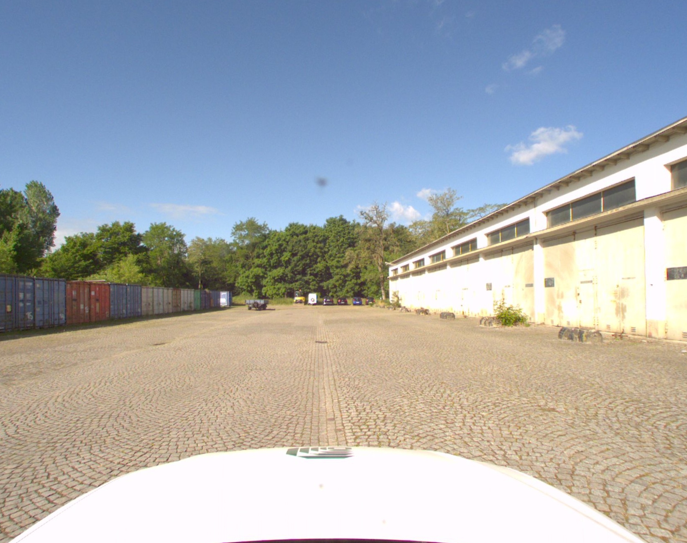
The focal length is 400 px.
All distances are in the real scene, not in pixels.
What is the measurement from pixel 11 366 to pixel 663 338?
17.2 metres

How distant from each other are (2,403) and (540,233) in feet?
59.9

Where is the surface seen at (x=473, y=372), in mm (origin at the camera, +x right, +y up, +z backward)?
(2401, -1886, -7650)

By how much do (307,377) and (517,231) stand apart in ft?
53.0

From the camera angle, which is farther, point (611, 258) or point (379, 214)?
point (379, 214)

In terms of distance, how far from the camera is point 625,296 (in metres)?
13.5

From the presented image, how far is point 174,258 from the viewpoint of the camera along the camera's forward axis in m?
75.5

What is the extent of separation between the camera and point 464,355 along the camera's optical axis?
9.87m

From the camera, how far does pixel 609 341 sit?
1147cm

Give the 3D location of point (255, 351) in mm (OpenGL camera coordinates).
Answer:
(-2671, -2341, -11611)

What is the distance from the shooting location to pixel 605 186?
14.2 meters

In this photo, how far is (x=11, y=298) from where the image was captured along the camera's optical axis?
56.7 ft

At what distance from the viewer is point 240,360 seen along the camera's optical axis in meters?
9.65

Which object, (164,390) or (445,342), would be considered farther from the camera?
(445,342)

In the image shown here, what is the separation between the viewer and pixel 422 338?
13972 millimetres

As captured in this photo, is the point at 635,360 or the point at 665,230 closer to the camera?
the point at 635,360

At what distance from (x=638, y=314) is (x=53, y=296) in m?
25.5

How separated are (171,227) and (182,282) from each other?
11.3 meters

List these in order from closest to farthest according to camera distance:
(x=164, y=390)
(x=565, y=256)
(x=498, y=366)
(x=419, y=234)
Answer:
1. (x=164, y=390)
2. (x=498, y=366)
3. (x=565, y=256)
4. (x=419, y=234)

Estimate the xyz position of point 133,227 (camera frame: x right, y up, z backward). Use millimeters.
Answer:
(-34498, 6968, -63325)

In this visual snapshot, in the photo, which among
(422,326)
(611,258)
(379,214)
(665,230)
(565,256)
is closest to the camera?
(665,230)

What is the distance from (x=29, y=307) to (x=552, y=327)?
942 inches

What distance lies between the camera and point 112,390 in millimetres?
6375
